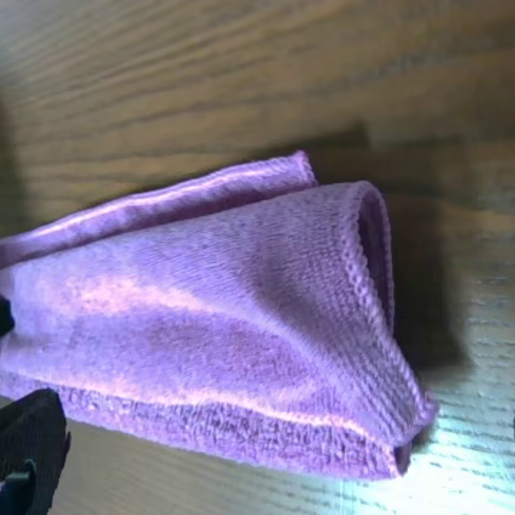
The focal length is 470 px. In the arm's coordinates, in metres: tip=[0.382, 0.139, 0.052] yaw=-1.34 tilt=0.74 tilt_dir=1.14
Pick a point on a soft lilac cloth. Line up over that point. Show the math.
Soft lilac cloth: pixel (199, 293)
Spot straight below the gripper: (355, 389)
Error right in the picture: about -0.061 m
Error up in the picture: about 0.021 m
Picture right, in the arm's axes = (cos(yaw), sin(yaw)) = (cos(-1.34), sin(-1.34)) = (0.229, -0.973)
Picture up, in the arm's axes = (-sin(yaw), cos(yaw)) = (0.973, 0.229)
Move = error right * picture right + error up * picture up = -0.061 * (0.229, -0.973) + 0.021 * (0.973, 0.229) = (0.006, 0.064) m
Goal = tip + move = (0.382, 0.139) + (0.006, 0.064) = (0.388, 0.203) m
Length of the move = sqrt(0.006^2 + 0.064^2) = 0.064 m
Lined up already (within 0.02 m)? 0.064 >= 0.02, so no
